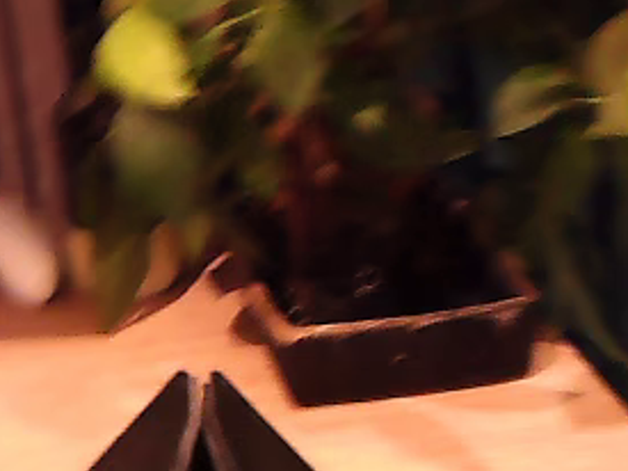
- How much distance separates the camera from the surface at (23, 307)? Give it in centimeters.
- 57.4 cm
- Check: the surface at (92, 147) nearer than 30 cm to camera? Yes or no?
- No
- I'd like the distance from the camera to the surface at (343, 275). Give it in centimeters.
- 54.4 cm
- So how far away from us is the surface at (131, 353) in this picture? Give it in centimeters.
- 52.9 cm
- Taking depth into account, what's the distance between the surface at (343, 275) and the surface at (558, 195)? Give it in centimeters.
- 12.5 cm
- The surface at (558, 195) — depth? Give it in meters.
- 0.465 m
